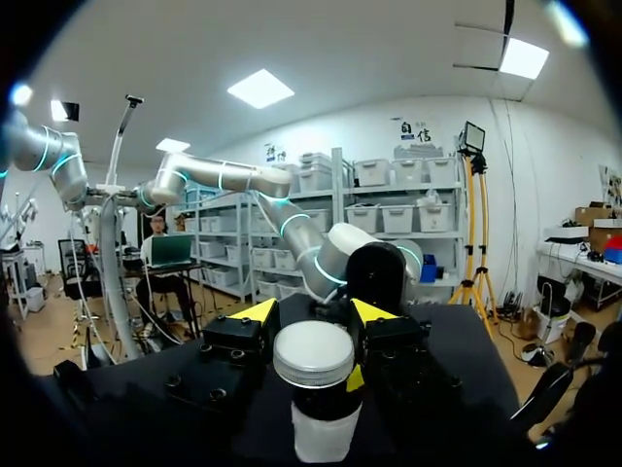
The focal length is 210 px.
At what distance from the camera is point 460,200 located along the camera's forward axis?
1.564 m

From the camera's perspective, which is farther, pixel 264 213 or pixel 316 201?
pixel 316 201

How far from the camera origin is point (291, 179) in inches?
26.83

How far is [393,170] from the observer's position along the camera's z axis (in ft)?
5.774

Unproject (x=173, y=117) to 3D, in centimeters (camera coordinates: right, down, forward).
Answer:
(-215.8, -170.8, 220.1)

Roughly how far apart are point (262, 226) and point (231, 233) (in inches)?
20.41

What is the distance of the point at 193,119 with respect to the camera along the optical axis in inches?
94.48

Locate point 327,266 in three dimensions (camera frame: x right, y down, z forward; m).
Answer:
(0.022, 0.070, 0.391)

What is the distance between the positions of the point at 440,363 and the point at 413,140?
234.5 cm

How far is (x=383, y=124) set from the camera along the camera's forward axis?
2182 mm

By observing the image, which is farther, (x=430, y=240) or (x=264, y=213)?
(x=430, y=240)

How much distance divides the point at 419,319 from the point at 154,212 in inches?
45.35

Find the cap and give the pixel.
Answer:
(313, 354)

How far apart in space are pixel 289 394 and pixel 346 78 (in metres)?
2.510

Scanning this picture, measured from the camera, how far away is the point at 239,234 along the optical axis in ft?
8.206

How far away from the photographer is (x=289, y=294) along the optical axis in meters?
2.089

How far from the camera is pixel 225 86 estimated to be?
71.21 inches

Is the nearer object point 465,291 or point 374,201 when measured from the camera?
point 465,291
